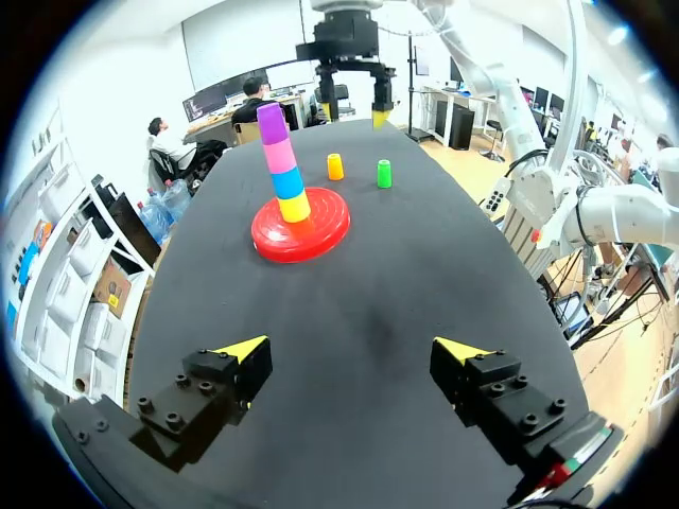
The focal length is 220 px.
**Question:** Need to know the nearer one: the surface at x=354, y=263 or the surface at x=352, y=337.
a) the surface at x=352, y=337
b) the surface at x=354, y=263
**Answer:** a) the surface at x=352, y=337

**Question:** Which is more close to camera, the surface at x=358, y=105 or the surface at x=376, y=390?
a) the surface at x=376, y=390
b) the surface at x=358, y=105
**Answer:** a) the surface at x=376, y=390

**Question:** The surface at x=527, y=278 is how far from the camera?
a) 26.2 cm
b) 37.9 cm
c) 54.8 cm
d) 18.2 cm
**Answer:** a) 26.2 cm

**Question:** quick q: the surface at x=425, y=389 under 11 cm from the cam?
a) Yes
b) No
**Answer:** b) No

